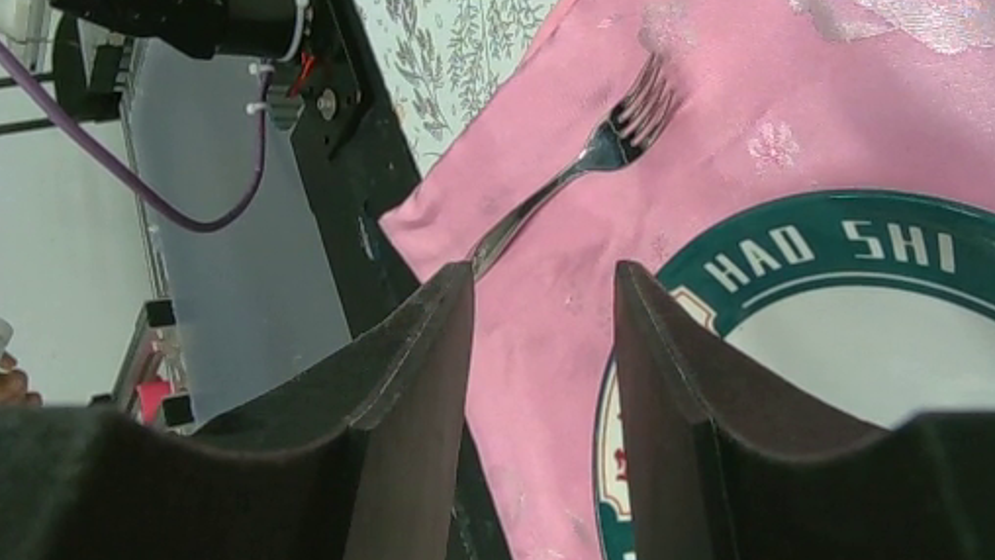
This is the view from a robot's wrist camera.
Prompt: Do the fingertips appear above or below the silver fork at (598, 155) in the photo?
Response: below

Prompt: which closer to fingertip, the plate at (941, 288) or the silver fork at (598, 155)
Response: the plate

